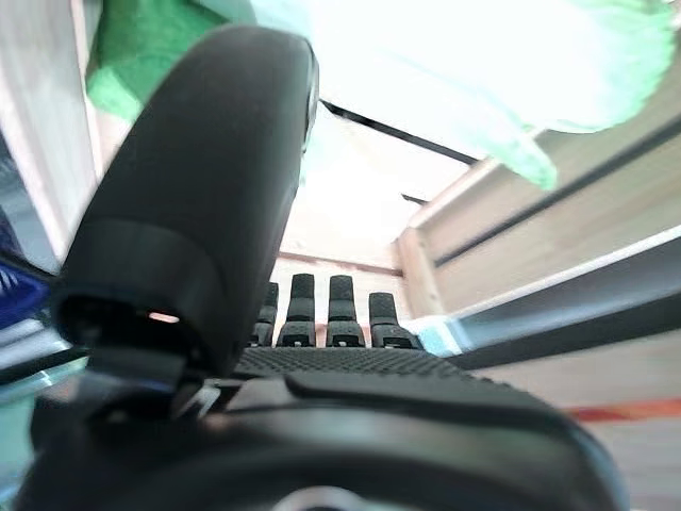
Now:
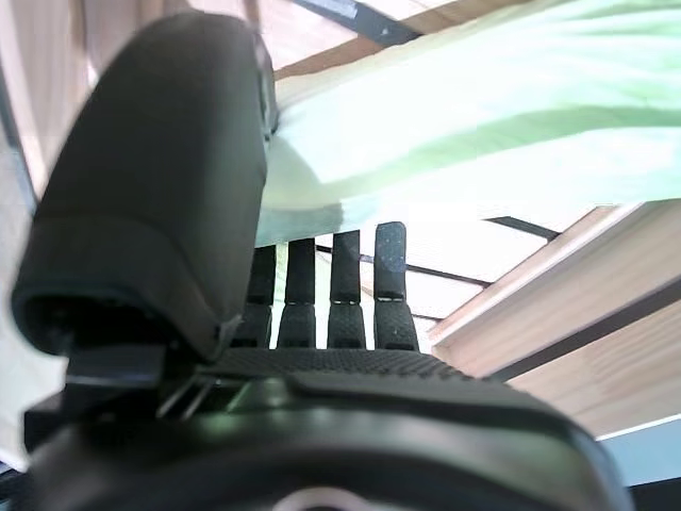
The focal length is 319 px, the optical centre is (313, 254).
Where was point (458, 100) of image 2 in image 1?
out of view
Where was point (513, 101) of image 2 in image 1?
out of view
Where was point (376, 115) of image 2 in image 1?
out of view
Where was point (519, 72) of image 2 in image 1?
out of view
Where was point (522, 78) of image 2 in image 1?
out of view
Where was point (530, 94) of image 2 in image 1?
out of view
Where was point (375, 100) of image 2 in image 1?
out of view
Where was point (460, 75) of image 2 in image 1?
out of view
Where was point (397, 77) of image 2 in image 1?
out of view
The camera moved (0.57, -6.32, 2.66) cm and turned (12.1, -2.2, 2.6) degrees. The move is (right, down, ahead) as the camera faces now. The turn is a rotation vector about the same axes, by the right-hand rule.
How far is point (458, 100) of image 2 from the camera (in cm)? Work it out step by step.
In image 1: out of view, so can't triangulate
Depth by eye ≈ 12.6 cm
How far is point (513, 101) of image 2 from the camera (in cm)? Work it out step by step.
In image 1: out of view, so can't triangulate
Depth by eye ≈ 12.4 cm
